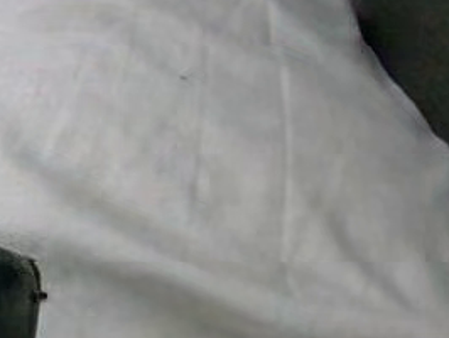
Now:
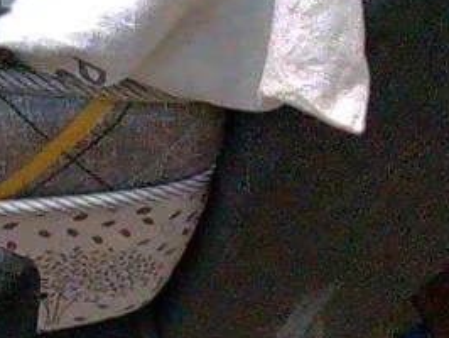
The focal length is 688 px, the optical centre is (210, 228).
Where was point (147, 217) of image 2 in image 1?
out of view
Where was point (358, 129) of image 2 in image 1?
out of view
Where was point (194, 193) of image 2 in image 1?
out of view
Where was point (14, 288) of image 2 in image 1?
on the gripper
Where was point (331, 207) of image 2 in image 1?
out of view
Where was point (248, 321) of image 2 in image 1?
out of view
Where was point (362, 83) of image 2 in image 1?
out of view
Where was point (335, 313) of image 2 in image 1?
out of view
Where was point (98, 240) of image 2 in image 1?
out of view
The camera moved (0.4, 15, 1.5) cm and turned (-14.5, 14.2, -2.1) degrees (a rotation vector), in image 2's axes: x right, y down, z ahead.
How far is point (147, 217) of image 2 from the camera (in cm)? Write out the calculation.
In image 1: out of view, so can't triangulate
Estimated depth ≈ 39.3 cm
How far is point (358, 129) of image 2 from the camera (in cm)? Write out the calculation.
In image 1: out of view, so can't triangulate
Estimated depth ≈ 26.7 cm
